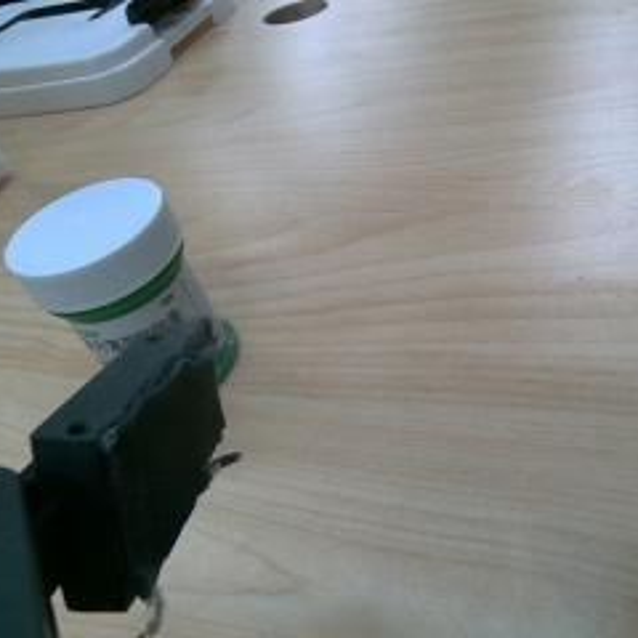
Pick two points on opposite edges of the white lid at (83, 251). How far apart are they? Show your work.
Physical size ≈ 3.6 cm
Edge pixels: (21, 282), (169, 209)
Size in the image = √((169 - 21)² + (282 - 209)²) = 165 px
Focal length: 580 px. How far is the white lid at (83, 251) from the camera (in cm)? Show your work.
Depth = focal length × physical size / size in the image = 580 × 3.6 / 165 = 12.7 cm
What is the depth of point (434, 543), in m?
0.12
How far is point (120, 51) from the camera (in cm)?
34.9
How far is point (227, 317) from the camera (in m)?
0.19
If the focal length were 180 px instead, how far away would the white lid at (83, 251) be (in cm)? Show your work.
Depth = focal length × physical size / size in the image = 180 × 3.6 / 165 = 3.9 cm
